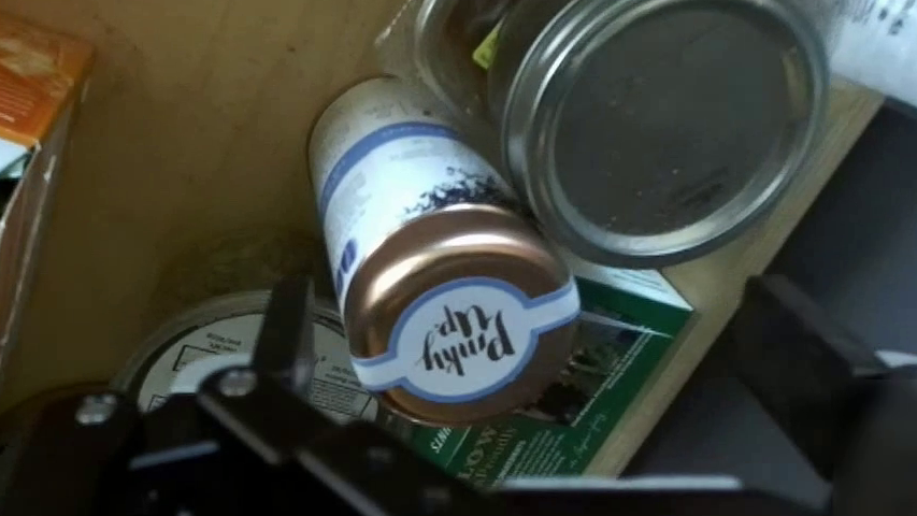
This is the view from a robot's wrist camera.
Operator: In the actual world, the labelled lid located at 459,303 is how far from the green box located at 636,312? Roughly is fine.
Robot: 4 inches
Operator: Depth to the green box, please. Roughly is fine.
Robot: 12 inches
Operator: Does the labelled lid located at 459,303 measure less than 3.2 inches from side to side?
Robot: yes
